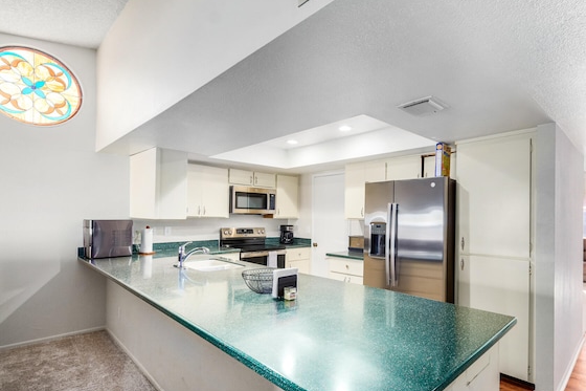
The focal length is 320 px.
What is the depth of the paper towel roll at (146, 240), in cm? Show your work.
Edges: (146, 226), (146, 254)
Actual size ≈ 31.1 cm
Size in pixels = 254 − 226 = 28 px
Depth = focal length × actual size / size in pixels = 320 × 31.1 / 28 = 355.4 cm
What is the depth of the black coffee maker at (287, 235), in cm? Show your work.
Edges: (286, 224), (286, 244)
Actual size ≈ 33.6 cm
Size in pixels = 244 − 224 = 20 px
Depth = focal length × actual size / size in pixels = 320 × 33.6 / 20 = 537.6 cm
